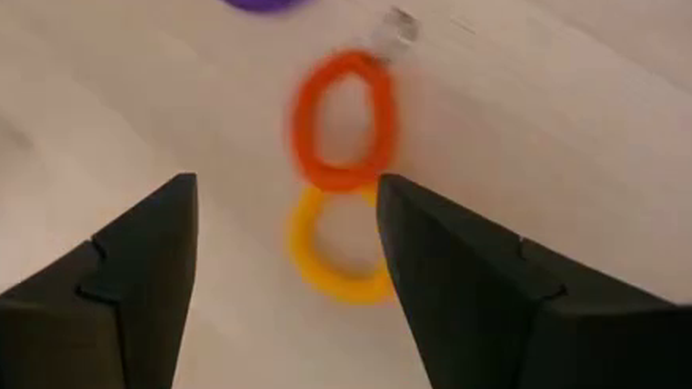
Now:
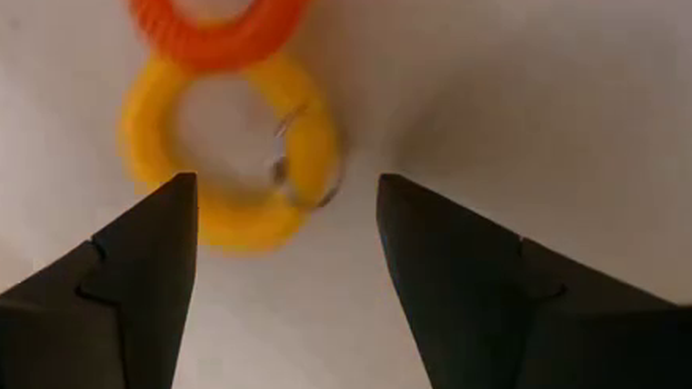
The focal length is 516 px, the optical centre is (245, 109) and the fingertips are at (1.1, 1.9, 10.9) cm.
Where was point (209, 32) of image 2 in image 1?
[338, 173]
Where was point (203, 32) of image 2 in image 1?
[331, 168]
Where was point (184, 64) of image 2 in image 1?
[320, 185]
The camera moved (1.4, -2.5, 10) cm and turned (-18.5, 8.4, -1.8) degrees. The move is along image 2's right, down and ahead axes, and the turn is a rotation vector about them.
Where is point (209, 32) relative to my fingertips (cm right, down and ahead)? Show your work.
Match in image 1: (338, 173)
Lens distortion: small
With the camera's turn undone = (338, 173) rotated by (18.5, -8.4, 1.8) degrees = (262, 6)
Shift in x = 262 − 209 = 53 px
Pixels from centre = 262 − 245 = 17 px
Depth = (focal length × move right − pixels from centre × move ahead) ÷ shift = (516 × 1.4 − 17 × 10) ÷ 53 = (722.4 − 170) ÷ 53 = 552.4 ÷ 53 = 10.4 cm
Right of the camera = (x − centre x) × depth ÷ focal length = (209 − 245) × 10.4 ÷ 516 = -0.7 cm
Down from the camera = (y − centre y) × depth ÷ focal length = (32 − 109) × 10.4 ÷ 516 = -1.6 cm
Offset = (right, down, depth) − fingertips = (-0.7, -1.6, 10.4) − (1.1, 1.9, 10.9) = (-1.8, -3.5, -0.5) cm
Between the fingers? no
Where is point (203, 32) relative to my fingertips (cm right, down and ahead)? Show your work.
Match in image 1: (331, 168)
Lens distortion: small
With the camera's turn undone = (331, 168) rotated by (18.5, -8.4, 1.8) degrees = (255, 1)
Shift in x = 255 − 203 = 52 px
Pixels from centre = 255 − 245 = 10 px
Depth = (focal length × move right − pixels from centre × move ahead) ÷ shift = (516 × 1.4 − 10 × 10) ÷ 52 = (722.4 − 100) ÷ 52 = 622.4 ÷ 52 = 12.0 cm
Right of the camera = (x − centre x) × depth ÷ focal length = (203 − 245) × 12.0 ÷ 516 = -1.0 cm
Down from the camera = (y − centre y) × depth ÷ focal length = (32 − 109) × 12.0 ÷ 516 = -1.8 cm
Offset = (right, down, depth) − fingertips = (-1.0, -1.8, 12.0) − (1.1, 1.9, 10.9) = (-2.1, -3.7, 1.1) cm
Between the fingers? no
